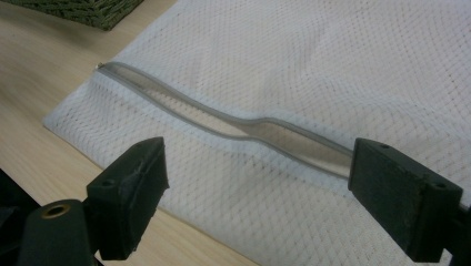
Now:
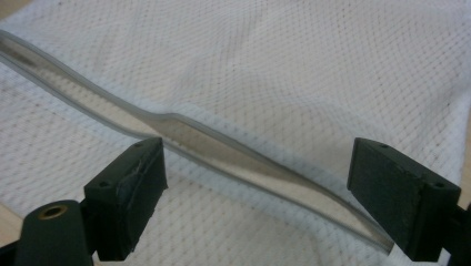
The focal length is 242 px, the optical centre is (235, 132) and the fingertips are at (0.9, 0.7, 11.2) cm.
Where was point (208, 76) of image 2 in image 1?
[288, 86]
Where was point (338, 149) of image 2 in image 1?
[422, 140]
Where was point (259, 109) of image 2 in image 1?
[342, 109]
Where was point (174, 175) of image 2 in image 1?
[274, 169]
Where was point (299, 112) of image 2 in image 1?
[379, 110]
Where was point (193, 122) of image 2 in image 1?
[287, 124]
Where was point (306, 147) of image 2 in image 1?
[391, 140]
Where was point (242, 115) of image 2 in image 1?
[328, 116]
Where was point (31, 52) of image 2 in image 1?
[142, 77]
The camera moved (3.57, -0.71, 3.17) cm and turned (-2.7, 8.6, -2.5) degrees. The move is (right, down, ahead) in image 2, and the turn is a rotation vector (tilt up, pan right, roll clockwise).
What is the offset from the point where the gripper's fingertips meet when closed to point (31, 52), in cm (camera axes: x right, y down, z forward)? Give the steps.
In image 1: (142, 77)
Lens distortion: small
Corrected for the turn = (142, 77) rotated by (2.7, -8.6, 2.5) degrees = (99, 55)
Parallax in x = 99 - 31 = 68 px
Pixels from centre = 99 - 235 = -136 px
Depth = (focal length · move right - pixels from centre · move ahead) / parallax = (242 · 3.57 - (-136) · 3.17) / 68 = (863.94 - (-431.12)) / 68 = 1295.06 / 68 = 19.0 cm
Right of the camera = (x - centre x) · depth / focal length = (31 - 235) · 19.0 / 242 = -16.0 cm
Down from the camera = (y - centre y) · depth / focal length = (52 - 132) · 19.0 / 242 = -6.3 cm
From the fingertips = (right, down, depth) - fingertips = (-16.0, -6.3, 19.0) - (0.9, 0.7, 11.2) = (-16.9, -7.0, 7.8) cm
Between the fingers? no
